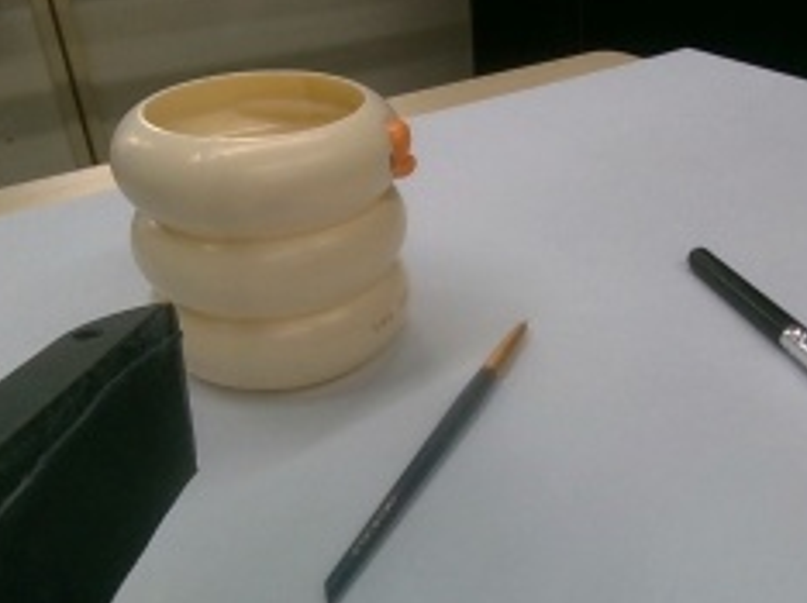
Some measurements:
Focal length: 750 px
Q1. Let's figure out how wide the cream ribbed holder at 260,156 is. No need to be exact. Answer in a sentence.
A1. Edge to edge, the cream ribbed holder at 260,156 spans 10 cm.

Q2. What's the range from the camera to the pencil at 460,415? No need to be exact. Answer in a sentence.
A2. Measured from the camera, the pencil at 460,415 is 27 cm away.

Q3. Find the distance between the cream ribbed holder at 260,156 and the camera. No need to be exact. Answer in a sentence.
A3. The camera is separated from the cream ribbed holder at 260,156 by 23 cm.

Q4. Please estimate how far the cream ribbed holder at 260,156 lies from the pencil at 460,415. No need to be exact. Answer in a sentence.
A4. The actual distance between the cream ribbed holder at 260,156 and the pencil at 460,415 is close to 11 cm.

